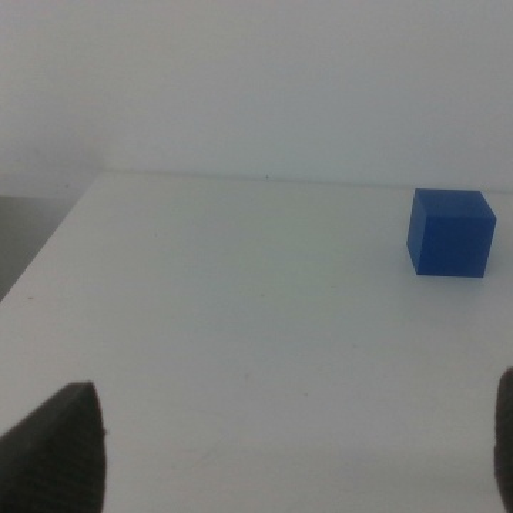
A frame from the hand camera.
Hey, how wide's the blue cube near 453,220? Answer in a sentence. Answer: From the image, the width of the blue cube near 453,220 is estimated at 0.06 metres.
